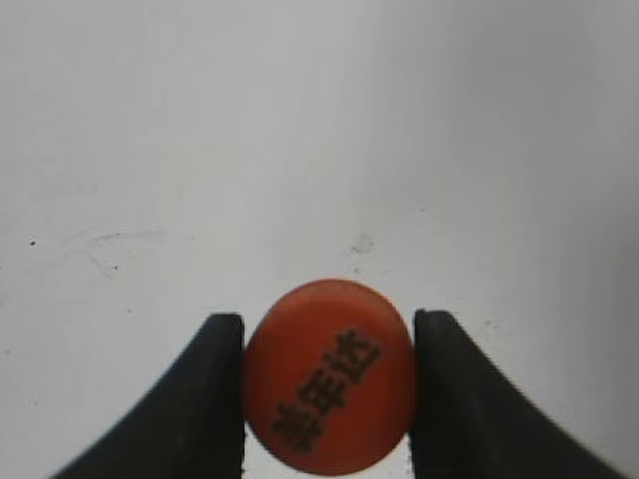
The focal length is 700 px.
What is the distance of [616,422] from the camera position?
23.4 cm

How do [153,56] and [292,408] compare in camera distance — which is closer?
[292,408]

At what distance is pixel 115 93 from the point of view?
0.268 m

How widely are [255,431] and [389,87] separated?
0.165 m

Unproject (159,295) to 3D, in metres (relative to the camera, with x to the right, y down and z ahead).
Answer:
(-0.060, 0.021, 0.264)

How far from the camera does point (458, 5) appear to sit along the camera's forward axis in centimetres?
24.5

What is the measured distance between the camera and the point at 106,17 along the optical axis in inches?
10.55

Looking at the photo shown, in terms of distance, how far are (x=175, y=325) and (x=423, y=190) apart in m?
0.104

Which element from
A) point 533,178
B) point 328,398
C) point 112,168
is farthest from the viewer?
point 112,168

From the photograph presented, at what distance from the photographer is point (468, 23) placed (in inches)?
9.64

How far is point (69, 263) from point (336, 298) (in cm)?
18.5

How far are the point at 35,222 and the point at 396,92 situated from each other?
5.74 inches

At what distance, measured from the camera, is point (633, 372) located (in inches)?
9.20

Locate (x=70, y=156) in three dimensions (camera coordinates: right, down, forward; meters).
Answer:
(-0.095, -0.032, 0.270)

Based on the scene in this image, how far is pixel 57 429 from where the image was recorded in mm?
270

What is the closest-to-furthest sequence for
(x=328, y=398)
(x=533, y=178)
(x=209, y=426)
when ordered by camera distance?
(x=209, y=426)
(x=328, y=398)
(x=533, y=178)

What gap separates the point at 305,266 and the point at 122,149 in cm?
8.3

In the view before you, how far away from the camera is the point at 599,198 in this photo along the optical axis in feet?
0.775

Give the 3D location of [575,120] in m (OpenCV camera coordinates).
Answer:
(0.088, -0.041, 0.238)

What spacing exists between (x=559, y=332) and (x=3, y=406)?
20.7 centimetres

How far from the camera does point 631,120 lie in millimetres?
235

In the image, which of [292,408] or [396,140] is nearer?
[292,408]

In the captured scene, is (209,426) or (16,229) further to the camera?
(16,229)
